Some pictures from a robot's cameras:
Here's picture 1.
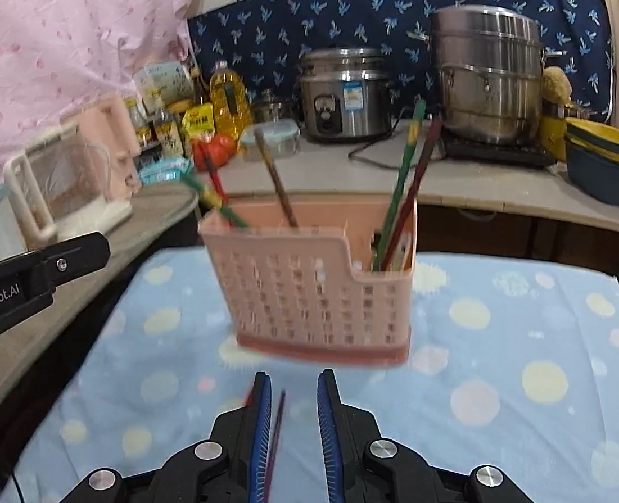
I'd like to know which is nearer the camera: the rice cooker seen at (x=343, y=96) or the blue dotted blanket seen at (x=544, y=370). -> The blue dotted blanket
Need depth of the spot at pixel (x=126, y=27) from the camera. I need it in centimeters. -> ~81.7 cm
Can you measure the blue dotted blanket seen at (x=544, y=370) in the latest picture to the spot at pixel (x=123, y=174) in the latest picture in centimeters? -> ~82.0 cm
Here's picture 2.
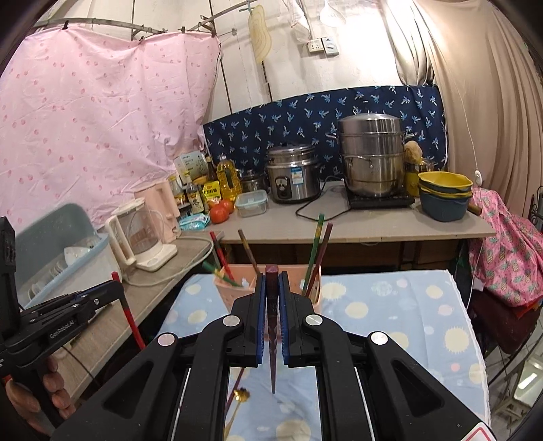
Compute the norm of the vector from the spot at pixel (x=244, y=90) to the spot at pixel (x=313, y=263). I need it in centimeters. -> ~124.5 cm
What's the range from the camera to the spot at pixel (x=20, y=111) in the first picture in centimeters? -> ~55.1 cm
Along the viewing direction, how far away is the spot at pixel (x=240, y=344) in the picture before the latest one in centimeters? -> ~36.7 cm
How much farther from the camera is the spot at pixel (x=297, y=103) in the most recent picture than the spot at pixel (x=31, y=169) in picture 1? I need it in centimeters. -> 51.9 cm
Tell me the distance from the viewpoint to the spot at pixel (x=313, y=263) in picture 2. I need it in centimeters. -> ~34.5 cm
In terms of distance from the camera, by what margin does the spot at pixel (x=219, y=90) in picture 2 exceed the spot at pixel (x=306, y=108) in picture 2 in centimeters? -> ~17.4 cm
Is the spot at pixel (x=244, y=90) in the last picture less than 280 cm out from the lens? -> Yes
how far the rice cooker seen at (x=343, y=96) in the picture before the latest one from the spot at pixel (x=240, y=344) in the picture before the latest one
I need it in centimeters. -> ~68.2 cm
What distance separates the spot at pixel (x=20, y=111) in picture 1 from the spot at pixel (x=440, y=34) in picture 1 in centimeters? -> ~95.8 cm
